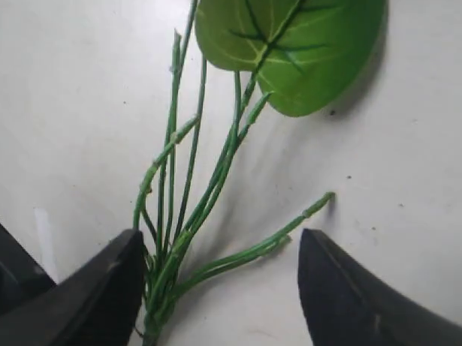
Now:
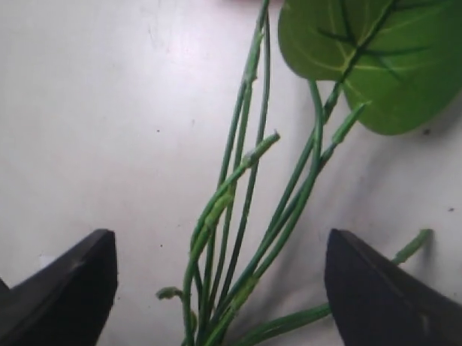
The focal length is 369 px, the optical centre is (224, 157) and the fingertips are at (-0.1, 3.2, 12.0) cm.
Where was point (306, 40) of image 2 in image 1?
[221, 40]
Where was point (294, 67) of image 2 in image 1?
[212, 61]
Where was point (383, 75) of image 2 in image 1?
[288, 67]
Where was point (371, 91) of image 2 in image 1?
[278, 80]
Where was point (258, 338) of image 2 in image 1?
[202, 276]
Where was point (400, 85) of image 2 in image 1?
[302, 76]
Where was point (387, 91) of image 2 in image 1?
[291, 81]
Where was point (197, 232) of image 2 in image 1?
[141, 197]
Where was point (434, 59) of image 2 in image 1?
[330, 55]
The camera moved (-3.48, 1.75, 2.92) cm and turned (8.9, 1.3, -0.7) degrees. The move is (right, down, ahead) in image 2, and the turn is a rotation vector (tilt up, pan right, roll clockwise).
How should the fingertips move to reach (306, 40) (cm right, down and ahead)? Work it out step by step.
Match in image 1: (221, 40)
Lens distortion: small
Without the rotation = (221, 40) rotated by (-8.9, -1.3, 0.7) degrees = (214, 100)
Parallax in x = 214 - 306 = -92 px
Pixels from centre = 214 - 224 = -10 px
Depth = (focal length * move right - pixels from centre * move ahead) / parallax = (369 * (-3.48) - (-10) * 2.92) / (-92) = (-1284.12 - (-29.2)) / (-92) = -1254.92 / (-92) = 13.6 cm
Right of the camera = (x - centre x) * depth / focal length = (306 - 224) * 13.6 / 369 = 3.0 cm
Down from the camera = (y - centre y) * depth / focal length = (40 - 157) * 13.6 / 369 = -4.3 cm
From the fingertips = (right, down, depth) - fingertips = (3.0, -4.3, 13.6) - (-0.1, 3.2, 12.0) = (3.1, -7.5, 1.6) cm
Would the fingertips close on that exact spot? no
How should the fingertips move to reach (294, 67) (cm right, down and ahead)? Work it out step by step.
Match in image 1: (212, 61)
Lens distortion: small
Without the rotation = (212, 61) rotated by (-8.9, -1.3, 0.7) degrees = (205, 120)
Parallax in x = 205 - 294 = -89 px
Pixels from centre = 205 - 224 = -19 px
Depth = (focal length * move right - pixels from centre * move ahead) / parallax = (369 * (-3.48) - (-19) * 2.92) / (-89) = (-1284.12 - (-55.48)) / (-89) = -1228.64 / (-89) = 13.8 cm
Right of the camera = (x - centre x) * depth / focal length = (294 - 224) * 13.8 / 369 = 2.6 cm
Down from the camera = (y - centre y) * depth / focal length = (67 - 157) * 13.8 / 369 = -3.4 cm
From the fingertips = (right, down, depth) - fingertips = (2.6, -3.4, 13.8) - (-0.1, 3.2, 12.0) = (2.7, -6.6, 1.8) cm
Would the fingertips close on that exact spot? no
